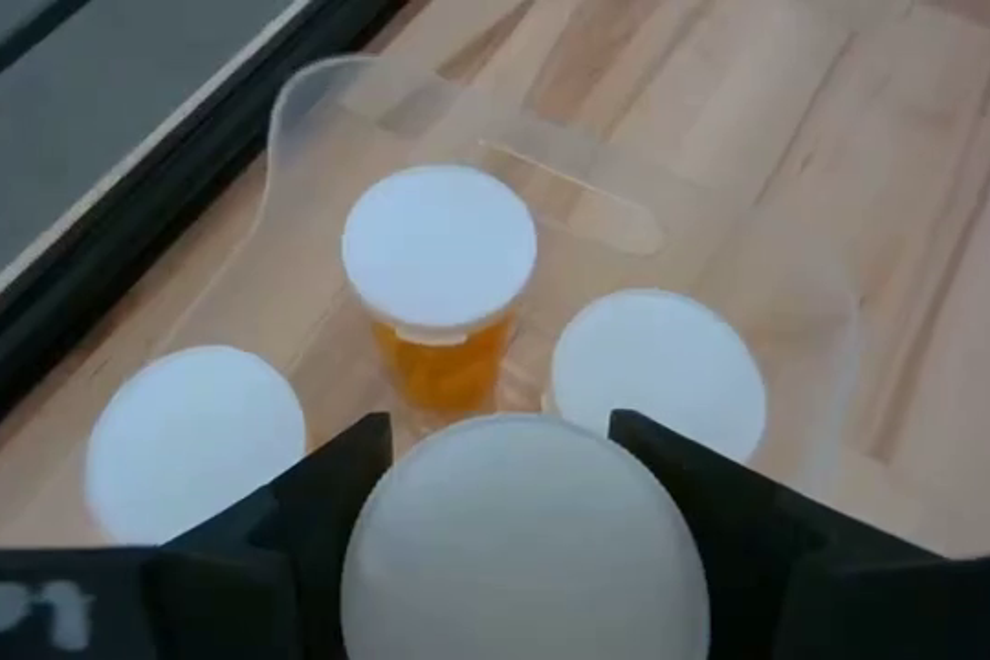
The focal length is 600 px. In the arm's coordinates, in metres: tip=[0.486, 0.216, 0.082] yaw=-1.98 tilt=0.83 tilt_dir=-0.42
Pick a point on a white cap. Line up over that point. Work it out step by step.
White cap: pixel (198, 433)
Going straight down, the gripper lands at: (488, 522)
Gap right in the image ≈ -0.062 m
Gap up in the image ≈ 0.005 m
Image right, in the arm's axes = (cos(yaw), sin(yaw)) = (cos(-1.98), sin(-1.98)) = (-0.398, -0.917)
Image up, in the arm's axes = (-sin(yaw), cos(yaw)) = (0.917, -0.398)
Move = gap right × image right + gap up × image up = -0.062 × (-0.398, -0.917) + 0.005 × (0.917, -0.398) = (0.029, 0.055) m
Goal = tip + move = (0.486, 0.216) + (0.029, 0.055) = (0.515, 0.271) m
Distance to move = √(0.029² + 0.055²) = 0.062 m
Lined up to begin with (within 0.02 m)? 0.062 ≥ 0.02, so no
